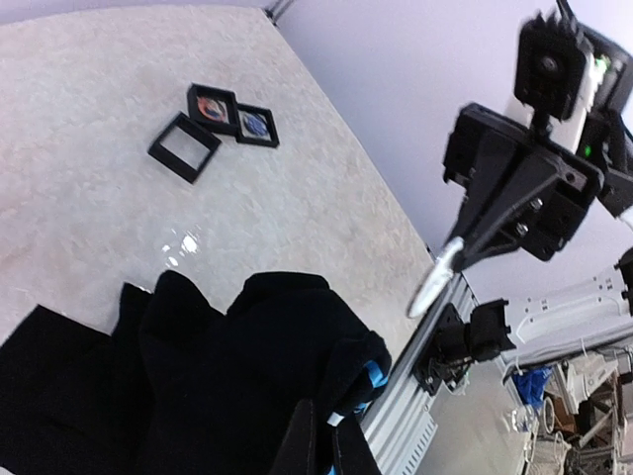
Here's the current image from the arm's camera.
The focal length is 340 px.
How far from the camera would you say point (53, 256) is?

26.1 centimetres.

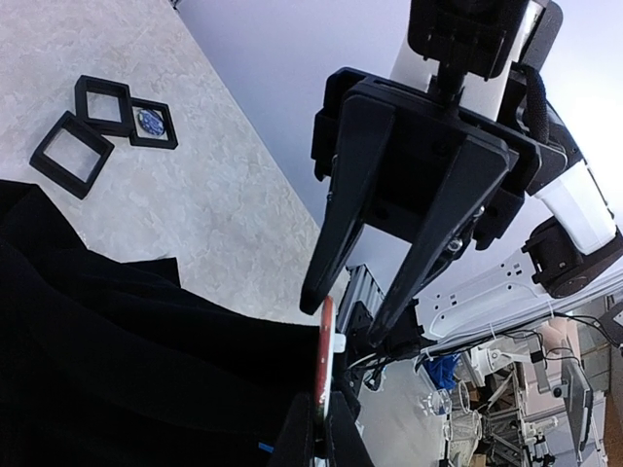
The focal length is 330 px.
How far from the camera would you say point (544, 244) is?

37.0 centimetres.

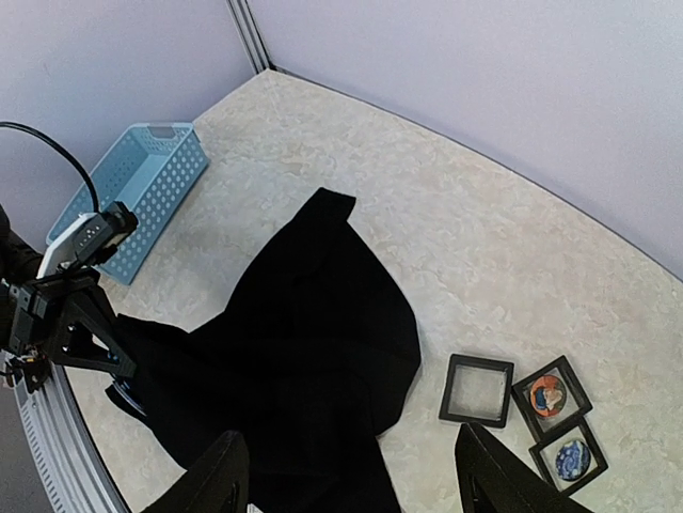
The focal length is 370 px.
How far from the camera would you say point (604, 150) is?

35.5 centimetres.

